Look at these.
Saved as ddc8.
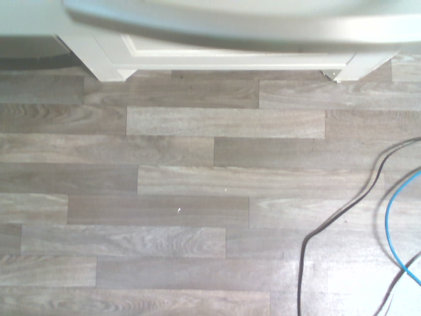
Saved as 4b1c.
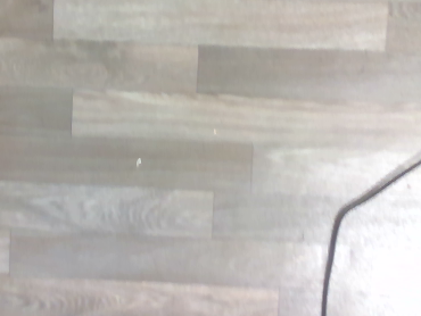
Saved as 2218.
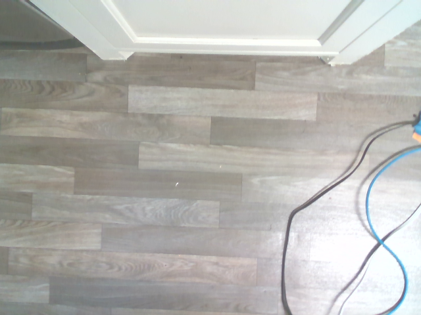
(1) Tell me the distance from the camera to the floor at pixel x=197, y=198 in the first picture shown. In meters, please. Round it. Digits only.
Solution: 0.89
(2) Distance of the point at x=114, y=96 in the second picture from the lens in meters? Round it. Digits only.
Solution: 0.93
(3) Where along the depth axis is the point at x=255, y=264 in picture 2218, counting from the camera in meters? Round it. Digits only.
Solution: 0.95
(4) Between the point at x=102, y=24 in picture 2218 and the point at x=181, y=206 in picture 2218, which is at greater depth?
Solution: point at x=181, y=206 in picture 2218
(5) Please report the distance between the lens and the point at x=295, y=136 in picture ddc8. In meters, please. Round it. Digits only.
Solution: 0.90
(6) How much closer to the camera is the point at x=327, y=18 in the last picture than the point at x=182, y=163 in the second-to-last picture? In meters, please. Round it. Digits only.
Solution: 0.26
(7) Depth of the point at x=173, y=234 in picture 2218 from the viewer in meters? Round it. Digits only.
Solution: 0.96
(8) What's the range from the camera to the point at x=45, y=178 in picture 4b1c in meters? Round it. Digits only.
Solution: 0.94
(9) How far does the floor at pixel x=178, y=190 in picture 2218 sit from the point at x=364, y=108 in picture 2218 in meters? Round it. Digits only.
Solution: 0.48
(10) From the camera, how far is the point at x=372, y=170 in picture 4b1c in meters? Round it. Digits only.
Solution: 0.96
